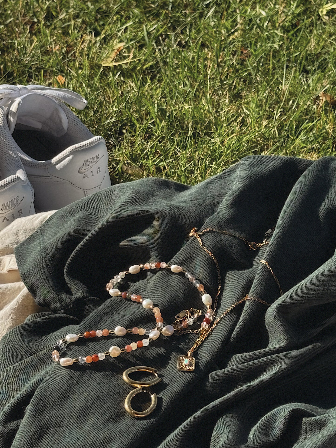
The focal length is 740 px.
Comparing pixel x=119, y=380 with the shoe tongue, the nearer to the camera is pixel x=119, y=380.
The range from the camera to pixel x=108, y=53 is 45.4 inches.
The estimated depth of the gold chain necklace at x=203, y=332 from the camera is 24.7 inches.
Pixel x=269, y=60 sits 43.9 inches from the camera.
The distance from the gold chain necklace at x=203, y=332 to the shoe tongue at x=37, y=115 is 15.8 inches.
From the lens, pixel x=305, y=12 is about 46.0 inches away.
